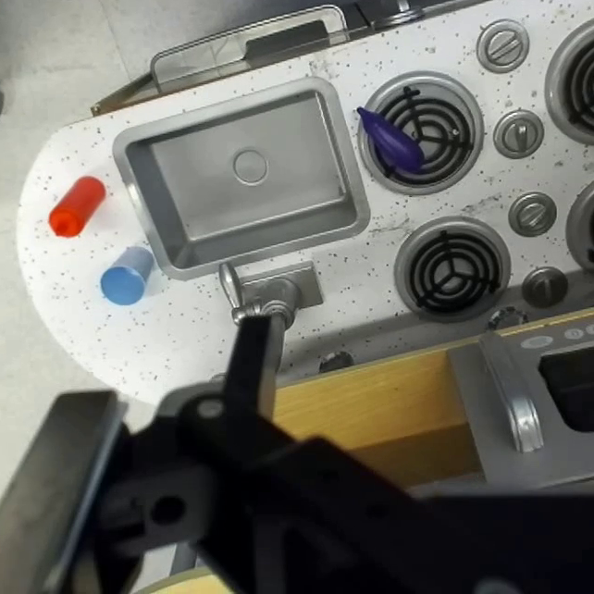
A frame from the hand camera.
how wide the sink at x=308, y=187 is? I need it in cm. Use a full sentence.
The width of the sink at x=308, y=187 is 17.6 centimetres.

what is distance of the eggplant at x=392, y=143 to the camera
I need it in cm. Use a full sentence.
In this image, the depth of the eggplant at x=392, y=143 is roughly 71.4 centimetres.

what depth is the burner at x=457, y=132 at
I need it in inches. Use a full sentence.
The burner at x=457, y=132 has a depth from the camera of 28.8 inches.

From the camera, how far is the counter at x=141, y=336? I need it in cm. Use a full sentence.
The counter at x=141, y=336 appears at a camera distance of 80.8 centimetres.

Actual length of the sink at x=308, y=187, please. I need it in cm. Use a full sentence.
Based on the photo, the length of the sink at x=308, y=187 is estimated at 24.9 centimetres.

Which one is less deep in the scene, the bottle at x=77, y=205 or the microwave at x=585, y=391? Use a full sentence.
In this photo, of the bottle at x=77, y=205 and the microwave at x=585, y=391, the one closer to the camera is the microwave.

